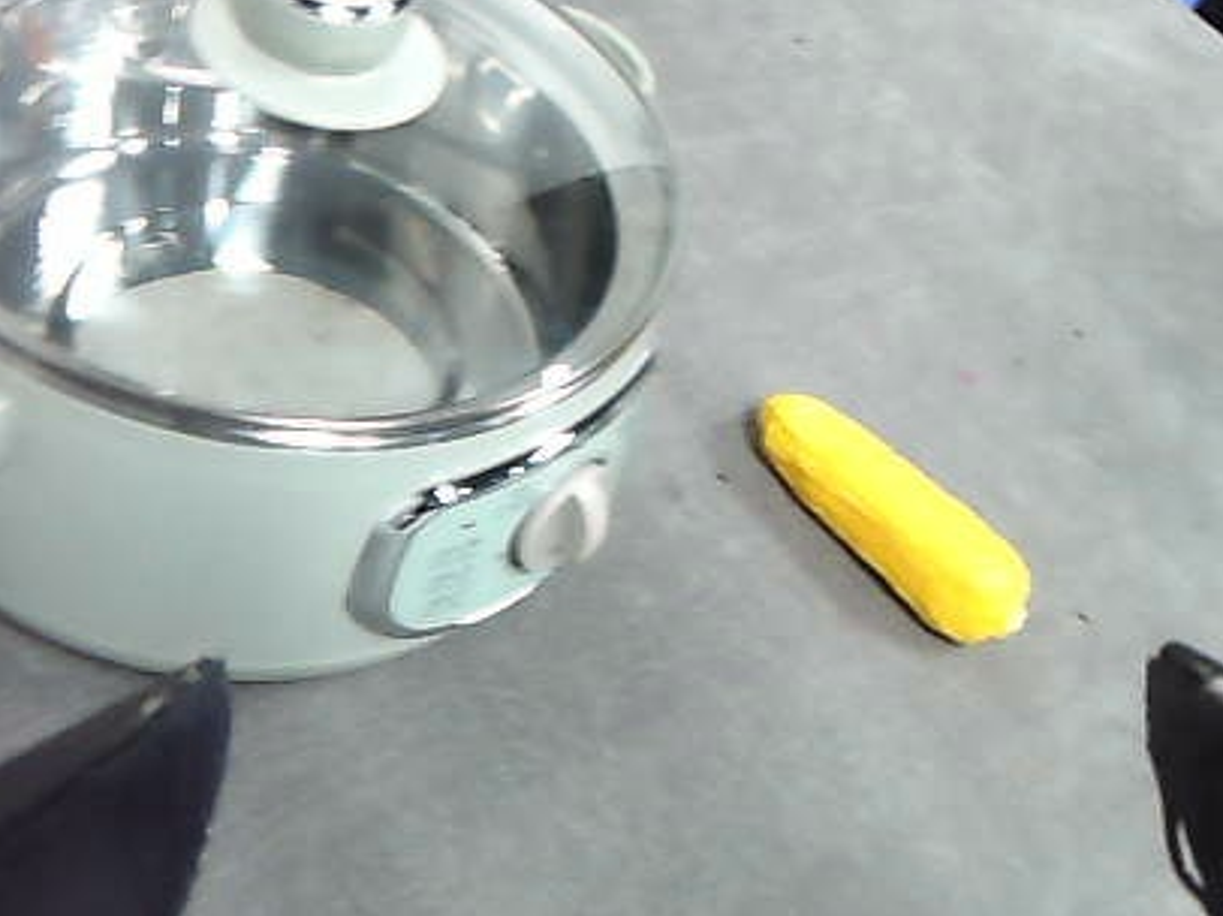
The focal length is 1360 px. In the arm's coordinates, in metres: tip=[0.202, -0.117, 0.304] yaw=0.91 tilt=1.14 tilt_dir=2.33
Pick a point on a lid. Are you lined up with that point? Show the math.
Lid: at (260, 88)
Spot straight below the gripper: below the picture
Error right in the picture ≈ -0.081 m
Error up in the picture ≈ 0.246 m
Picture right, in the arm's axes = (cos(yaw), sin(yaw)) = (cos(0.91), sin(0.91)) = (0.614, 0.790)
Picture up, in the arm's axes = (-sin(yaw), cos(yaw)) = (-0.790, 0.614)
Move = error right × picture right + error up × picture up = -0.081 × (0.614, 0.790) + 0.246 × (-0.790, 0.614) = (-0.244, 0.087) m
New position = tip + move = (0.202, -0.117) + (-0.244, 0.087) = (-0.042, -0.030) m
Distance to move = √((-0.244)² + 0.087²) = 0.259 m
Lined up (within 0.02 m)? 0.259 ≥ 0.02, so no
